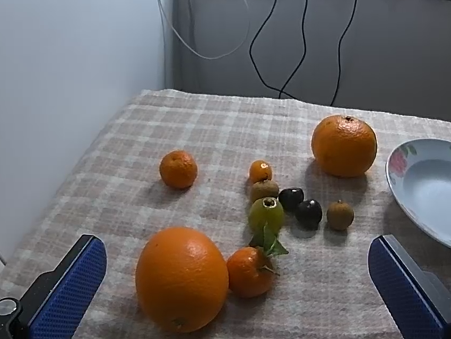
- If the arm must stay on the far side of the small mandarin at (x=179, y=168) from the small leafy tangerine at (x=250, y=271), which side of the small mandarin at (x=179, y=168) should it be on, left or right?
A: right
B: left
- B
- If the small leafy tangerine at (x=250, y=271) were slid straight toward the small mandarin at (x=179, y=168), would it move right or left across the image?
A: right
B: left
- B
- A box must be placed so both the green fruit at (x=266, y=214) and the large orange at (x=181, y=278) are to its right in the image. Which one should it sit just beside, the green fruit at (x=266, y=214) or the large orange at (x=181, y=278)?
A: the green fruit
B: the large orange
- B
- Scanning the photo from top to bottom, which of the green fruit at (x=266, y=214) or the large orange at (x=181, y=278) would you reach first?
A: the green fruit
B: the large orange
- A
